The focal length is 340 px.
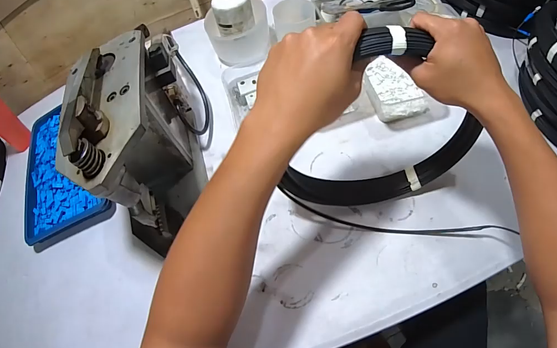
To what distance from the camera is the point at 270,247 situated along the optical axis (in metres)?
0.492

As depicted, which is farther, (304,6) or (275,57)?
(304,6)

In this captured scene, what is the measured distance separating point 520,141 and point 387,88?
33.0 cm

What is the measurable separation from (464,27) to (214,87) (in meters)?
0.505

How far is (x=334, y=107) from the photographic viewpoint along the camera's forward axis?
0.929 ft

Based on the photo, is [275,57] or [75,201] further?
[75,201]

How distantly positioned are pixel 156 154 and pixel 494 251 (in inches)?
20.61

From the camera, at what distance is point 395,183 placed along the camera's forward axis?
496 millimetres

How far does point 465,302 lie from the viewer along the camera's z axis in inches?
22.90

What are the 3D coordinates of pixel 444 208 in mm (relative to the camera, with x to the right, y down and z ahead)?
(249, 52, 470)

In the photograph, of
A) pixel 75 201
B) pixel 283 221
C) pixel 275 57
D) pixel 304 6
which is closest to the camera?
pixel 275 57

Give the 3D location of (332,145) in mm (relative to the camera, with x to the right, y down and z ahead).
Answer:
(88, -48, 557)

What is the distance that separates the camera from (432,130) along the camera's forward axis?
534 millimetres

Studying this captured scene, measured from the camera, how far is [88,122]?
0.333 m

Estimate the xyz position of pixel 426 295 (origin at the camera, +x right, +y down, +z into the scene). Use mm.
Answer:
(197, 169, 413)

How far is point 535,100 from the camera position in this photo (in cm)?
47.3

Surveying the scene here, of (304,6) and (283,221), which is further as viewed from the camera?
(304,6)

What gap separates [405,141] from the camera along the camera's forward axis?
1.758 feet

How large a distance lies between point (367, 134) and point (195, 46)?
0.430 metres

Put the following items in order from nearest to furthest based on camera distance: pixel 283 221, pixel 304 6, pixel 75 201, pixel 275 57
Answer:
pixel 275 57 → pixel 283 221 → pixel 75 201 → pixel 304 6

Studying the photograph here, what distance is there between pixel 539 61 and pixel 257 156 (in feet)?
1.637

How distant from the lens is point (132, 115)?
35.7cm

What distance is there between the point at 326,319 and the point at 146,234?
309 mm
